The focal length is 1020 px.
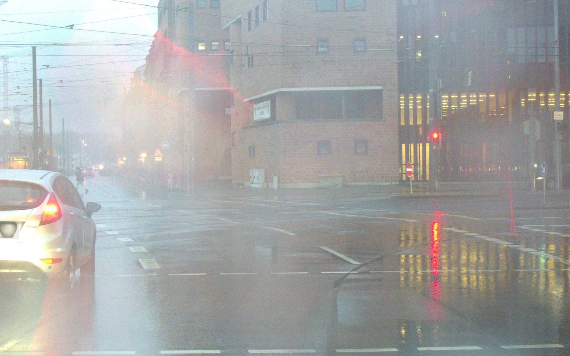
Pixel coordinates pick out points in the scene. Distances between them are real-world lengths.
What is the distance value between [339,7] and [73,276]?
6689cm

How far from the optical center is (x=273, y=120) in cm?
7701

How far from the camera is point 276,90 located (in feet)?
230

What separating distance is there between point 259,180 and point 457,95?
16.6 metres

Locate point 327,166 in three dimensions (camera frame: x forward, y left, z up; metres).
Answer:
(66.68, -2.93, 0.52)

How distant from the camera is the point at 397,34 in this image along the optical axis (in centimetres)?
6624

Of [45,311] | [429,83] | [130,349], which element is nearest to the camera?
[130,349]

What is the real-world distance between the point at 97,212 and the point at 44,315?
1207 millimetres

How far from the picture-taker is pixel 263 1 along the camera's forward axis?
73.9m

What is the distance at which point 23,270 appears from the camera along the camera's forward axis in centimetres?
1073

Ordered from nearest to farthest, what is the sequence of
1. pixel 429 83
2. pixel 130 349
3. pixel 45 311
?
pixel 130 349 → pixel 45 311 → pixel 429 83

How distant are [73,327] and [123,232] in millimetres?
1140

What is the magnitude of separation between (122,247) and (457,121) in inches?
2194

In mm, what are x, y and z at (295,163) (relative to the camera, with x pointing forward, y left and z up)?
(66877, -830, 737)

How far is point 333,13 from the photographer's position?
6653 centimetres

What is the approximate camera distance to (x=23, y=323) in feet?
35.0

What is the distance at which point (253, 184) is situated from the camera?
3069 inches

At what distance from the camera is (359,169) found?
66.6 metres

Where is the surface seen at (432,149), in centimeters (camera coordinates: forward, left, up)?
(6585, -965, 156)

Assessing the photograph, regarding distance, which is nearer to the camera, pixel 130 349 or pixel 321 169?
pixel 130 349

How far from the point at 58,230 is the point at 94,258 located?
19.5 inches

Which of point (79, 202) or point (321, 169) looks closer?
point (79, 202)

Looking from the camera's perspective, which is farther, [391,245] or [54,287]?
[391,245]
